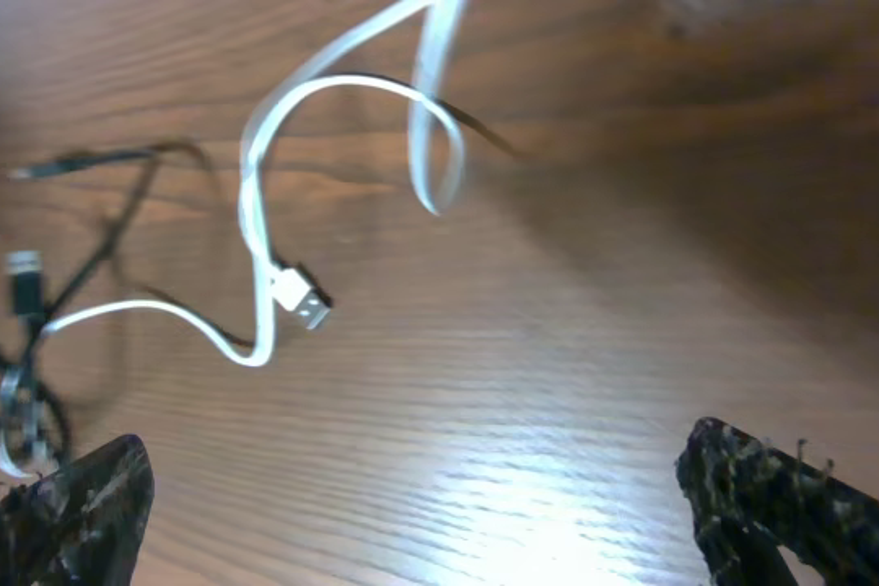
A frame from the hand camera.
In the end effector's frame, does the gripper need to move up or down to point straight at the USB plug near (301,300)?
down
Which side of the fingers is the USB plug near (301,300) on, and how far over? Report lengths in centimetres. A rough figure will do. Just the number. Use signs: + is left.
4
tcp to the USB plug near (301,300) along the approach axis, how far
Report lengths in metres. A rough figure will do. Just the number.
0.13
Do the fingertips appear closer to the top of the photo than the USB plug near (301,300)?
no
